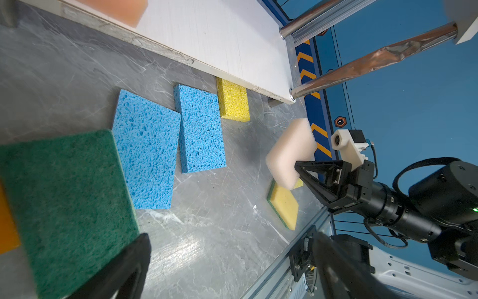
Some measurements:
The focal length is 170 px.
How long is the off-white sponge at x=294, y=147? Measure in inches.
About 4.6 in, I think.
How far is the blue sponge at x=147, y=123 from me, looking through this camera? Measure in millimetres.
201 mm.
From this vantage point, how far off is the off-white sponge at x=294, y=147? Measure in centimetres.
Looks like 28.4 cm.
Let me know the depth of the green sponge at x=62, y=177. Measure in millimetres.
Estimated at 134 mm.
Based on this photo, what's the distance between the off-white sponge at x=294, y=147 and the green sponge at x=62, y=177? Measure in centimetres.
About 28.5 cm, straight-line.
